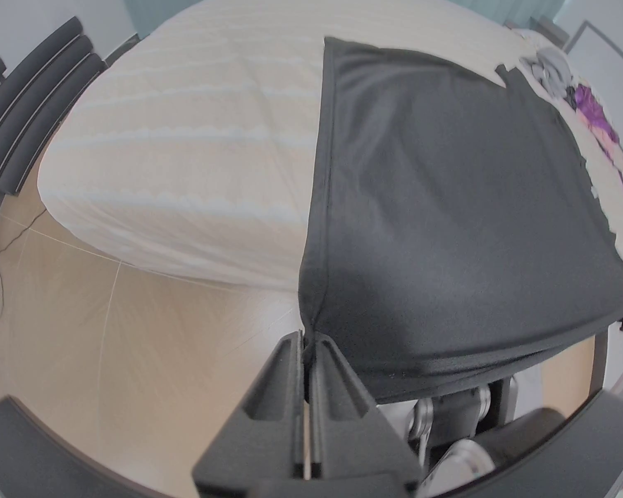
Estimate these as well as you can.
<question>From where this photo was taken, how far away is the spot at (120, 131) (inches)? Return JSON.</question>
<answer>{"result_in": 7.3}</answer>
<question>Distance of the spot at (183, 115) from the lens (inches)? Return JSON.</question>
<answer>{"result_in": 7.6}</answer>
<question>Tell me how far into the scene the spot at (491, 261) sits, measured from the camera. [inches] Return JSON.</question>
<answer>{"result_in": 6.9}</answer>
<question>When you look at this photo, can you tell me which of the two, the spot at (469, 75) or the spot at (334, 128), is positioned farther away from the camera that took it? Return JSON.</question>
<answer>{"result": "spot at (469, 75)"}</answer>
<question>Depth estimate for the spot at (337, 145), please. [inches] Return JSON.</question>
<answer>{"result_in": 7.4}</answer>
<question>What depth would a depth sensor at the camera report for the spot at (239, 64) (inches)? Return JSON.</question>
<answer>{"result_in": 8.8}</answer>
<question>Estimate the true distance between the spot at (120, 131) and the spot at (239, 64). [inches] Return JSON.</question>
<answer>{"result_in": 7.2}</answer>
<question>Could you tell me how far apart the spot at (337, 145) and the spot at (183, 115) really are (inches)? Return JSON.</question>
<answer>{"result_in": 7.1}</answer>
